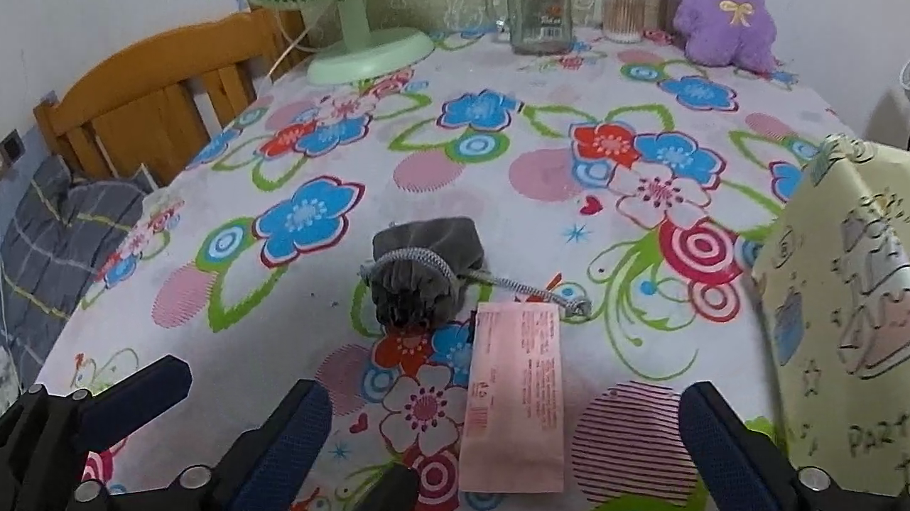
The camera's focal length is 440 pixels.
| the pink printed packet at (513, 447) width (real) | 4cm |
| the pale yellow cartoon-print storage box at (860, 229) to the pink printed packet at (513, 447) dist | 15cm |
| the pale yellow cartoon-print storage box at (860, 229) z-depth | 11cm |
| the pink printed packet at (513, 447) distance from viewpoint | 16cm |
